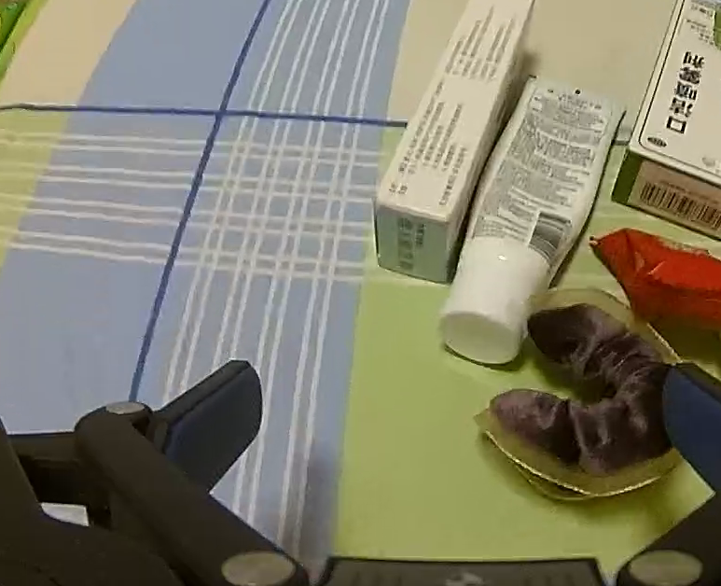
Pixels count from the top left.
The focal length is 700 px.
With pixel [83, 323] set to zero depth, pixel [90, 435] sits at -6.0 inches.
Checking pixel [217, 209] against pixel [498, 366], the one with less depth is pixel [498, 366].
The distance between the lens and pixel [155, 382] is 9.2 inches.
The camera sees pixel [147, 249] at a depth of 10.2 inches.
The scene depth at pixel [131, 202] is 10.7 inches.
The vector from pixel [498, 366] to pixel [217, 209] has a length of 4.8 inches.
